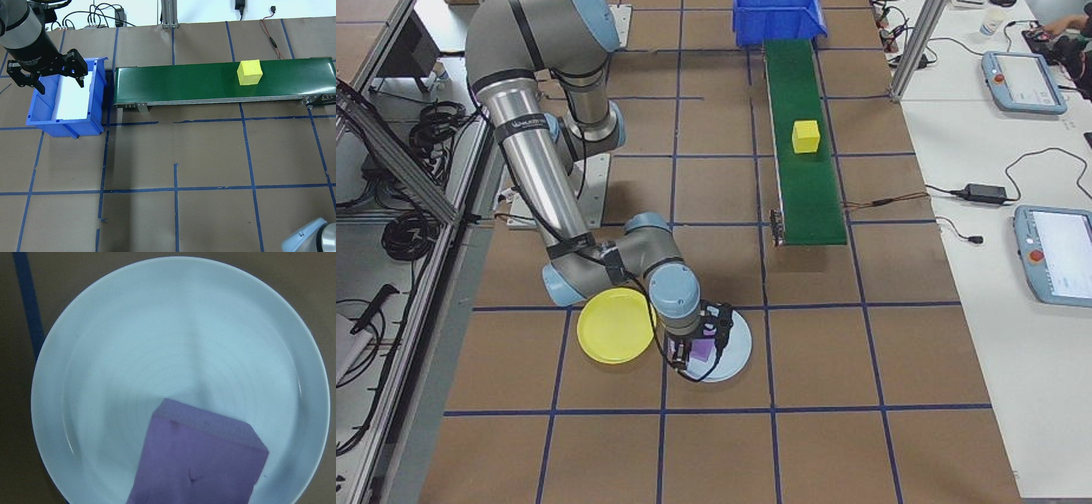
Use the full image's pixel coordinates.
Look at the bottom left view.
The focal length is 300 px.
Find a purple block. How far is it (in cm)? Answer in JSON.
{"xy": [195, 486], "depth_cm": 15.5}
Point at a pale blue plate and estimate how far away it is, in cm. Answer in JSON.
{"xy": [180, 330], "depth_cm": 20.3}
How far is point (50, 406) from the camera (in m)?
0.204
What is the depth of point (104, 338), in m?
0.203
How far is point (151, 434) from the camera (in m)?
0.154
